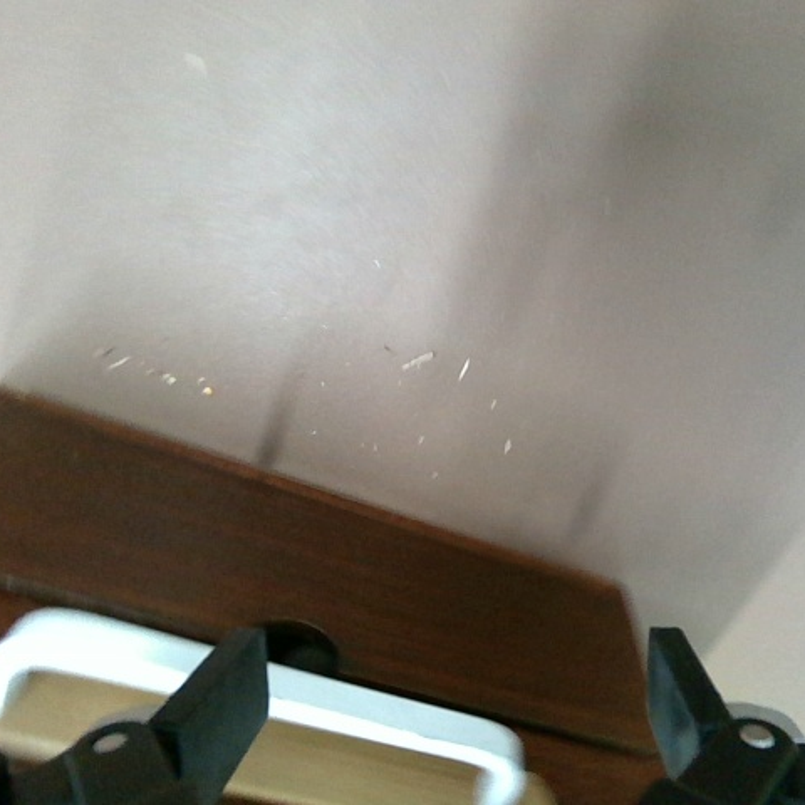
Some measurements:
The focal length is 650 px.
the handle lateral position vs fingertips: Left by 11.4cm.
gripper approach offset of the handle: 1.9cm.
